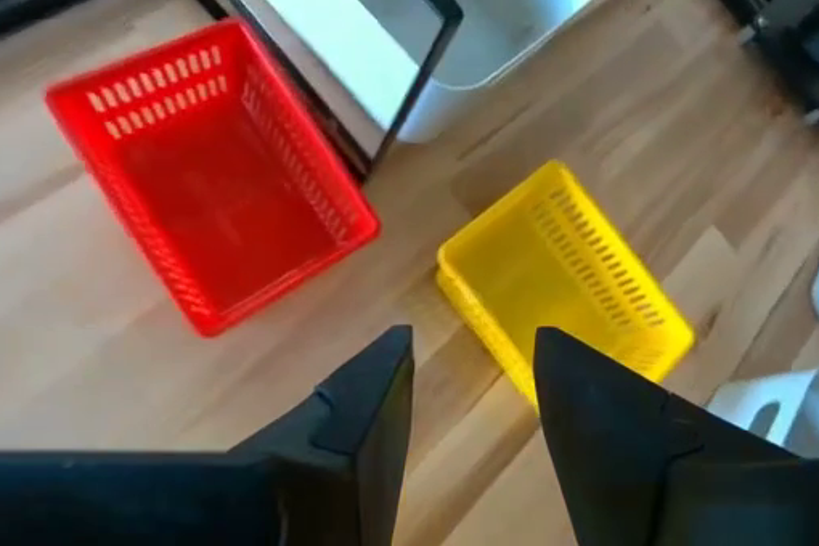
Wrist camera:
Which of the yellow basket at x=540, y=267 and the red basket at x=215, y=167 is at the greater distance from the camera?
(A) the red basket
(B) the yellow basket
B
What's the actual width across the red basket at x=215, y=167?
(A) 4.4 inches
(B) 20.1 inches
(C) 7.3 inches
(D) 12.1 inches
A
